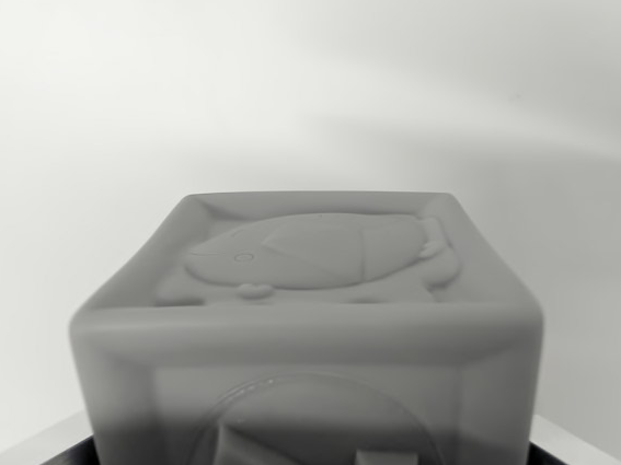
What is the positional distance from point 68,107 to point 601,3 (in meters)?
0.209

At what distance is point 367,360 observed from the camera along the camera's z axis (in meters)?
0.069

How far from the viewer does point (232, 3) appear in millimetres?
211

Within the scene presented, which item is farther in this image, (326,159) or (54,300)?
(54,300)

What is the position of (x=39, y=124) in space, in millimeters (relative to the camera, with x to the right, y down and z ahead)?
(-108, -43, 226)

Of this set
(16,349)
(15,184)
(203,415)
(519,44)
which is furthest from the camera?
(16,349)

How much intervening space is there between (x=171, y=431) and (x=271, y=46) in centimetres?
17.2

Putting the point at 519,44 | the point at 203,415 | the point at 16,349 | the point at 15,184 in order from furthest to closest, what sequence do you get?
1. the point at 16,349
2. the point at 15,184
3. the point at 519,44
4. the point at 203,415

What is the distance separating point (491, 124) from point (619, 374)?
13.1 centimetres

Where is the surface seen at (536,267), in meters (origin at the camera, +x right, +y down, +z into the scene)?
(0.097, 0.015, 0.237)

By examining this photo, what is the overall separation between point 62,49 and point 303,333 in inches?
7.70

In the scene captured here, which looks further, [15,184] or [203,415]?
[15,184]

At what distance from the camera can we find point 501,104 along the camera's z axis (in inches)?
8.61

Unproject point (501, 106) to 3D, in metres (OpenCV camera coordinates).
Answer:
(0.075, -0.050, 0.219)

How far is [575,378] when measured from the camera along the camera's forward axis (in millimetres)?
252

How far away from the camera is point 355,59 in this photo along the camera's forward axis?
0.216 m

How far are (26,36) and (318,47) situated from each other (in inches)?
4.40

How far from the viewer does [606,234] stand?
0.233 meters

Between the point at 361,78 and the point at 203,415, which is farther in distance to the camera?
the point at 361,78

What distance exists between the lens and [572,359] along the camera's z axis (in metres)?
0.249

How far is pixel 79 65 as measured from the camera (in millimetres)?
219

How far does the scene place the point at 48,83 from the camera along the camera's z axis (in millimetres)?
222

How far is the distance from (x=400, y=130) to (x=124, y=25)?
0.374 feet
